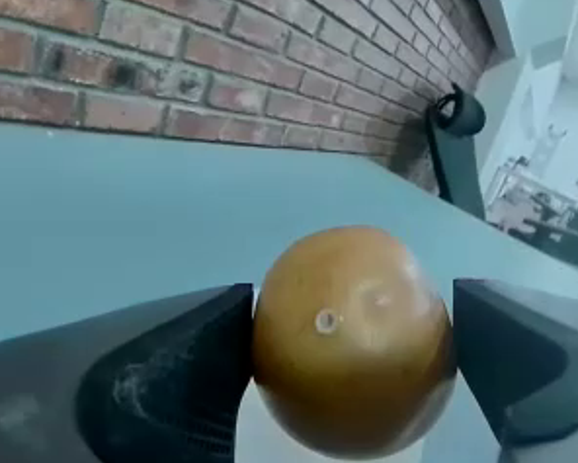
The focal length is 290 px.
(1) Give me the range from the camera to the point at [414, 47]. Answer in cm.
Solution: I'd estimate 68.9 cm.
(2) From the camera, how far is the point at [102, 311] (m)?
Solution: Maybe 0.182 m.
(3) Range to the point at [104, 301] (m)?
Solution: Looks like 0.188 m.
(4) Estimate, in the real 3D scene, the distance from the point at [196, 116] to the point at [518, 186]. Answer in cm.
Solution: That's roughly 403.5 cm.
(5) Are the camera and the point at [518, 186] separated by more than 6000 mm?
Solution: nope
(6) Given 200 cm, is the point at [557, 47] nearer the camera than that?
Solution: yep
